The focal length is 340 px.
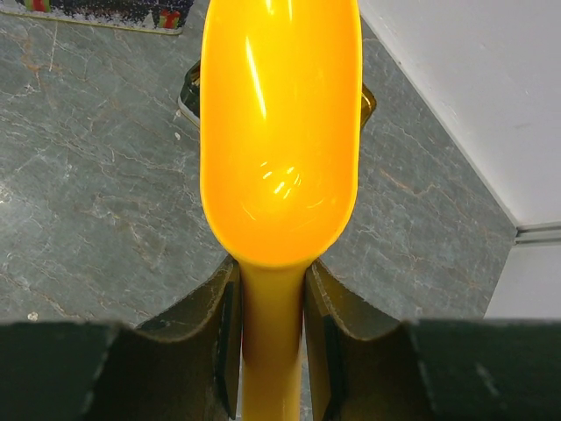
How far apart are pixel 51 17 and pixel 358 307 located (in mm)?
383

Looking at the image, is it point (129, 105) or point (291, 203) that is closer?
point (291, 203)

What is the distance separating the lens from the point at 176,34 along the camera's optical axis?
1.213 feet

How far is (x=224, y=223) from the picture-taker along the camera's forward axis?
0.126 meters

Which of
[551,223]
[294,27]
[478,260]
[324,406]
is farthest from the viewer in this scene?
[551,223]

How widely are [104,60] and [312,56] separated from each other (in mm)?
290

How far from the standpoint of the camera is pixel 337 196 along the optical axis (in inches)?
4.90

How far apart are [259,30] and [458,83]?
510 mm

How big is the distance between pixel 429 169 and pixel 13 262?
52.2cm

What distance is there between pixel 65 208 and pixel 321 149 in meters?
0.265

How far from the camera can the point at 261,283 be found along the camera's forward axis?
4.96 inches

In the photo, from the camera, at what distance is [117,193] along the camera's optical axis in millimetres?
317

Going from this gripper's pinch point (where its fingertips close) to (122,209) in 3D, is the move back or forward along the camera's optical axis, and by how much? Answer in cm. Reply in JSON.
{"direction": "forward", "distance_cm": 16.8}

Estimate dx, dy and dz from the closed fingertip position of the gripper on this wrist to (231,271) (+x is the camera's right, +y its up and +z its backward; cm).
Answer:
(-1.4, 0.0, 3.0)

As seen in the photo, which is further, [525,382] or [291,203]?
[291,203]

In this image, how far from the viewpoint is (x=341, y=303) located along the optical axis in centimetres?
9.0

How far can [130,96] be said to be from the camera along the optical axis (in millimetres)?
336

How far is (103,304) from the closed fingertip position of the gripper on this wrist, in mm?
221

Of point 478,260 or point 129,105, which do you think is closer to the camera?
point 129,105

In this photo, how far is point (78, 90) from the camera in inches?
12.42

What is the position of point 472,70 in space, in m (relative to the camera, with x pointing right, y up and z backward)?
(0.286, 0.208, -0.502)

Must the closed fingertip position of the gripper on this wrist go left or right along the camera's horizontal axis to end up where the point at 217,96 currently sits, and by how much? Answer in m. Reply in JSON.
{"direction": "left", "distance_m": 0.021}

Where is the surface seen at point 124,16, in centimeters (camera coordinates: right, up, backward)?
(-15.1, 19.0, -33.1)

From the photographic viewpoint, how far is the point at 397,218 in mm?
477

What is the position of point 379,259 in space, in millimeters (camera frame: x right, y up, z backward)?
(133, -63, -451)

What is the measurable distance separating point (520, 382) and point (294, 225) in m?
0.095

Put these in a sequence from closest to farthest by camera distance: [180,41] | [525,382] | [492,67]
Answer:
[525,382] → [180,41] → [492,67]
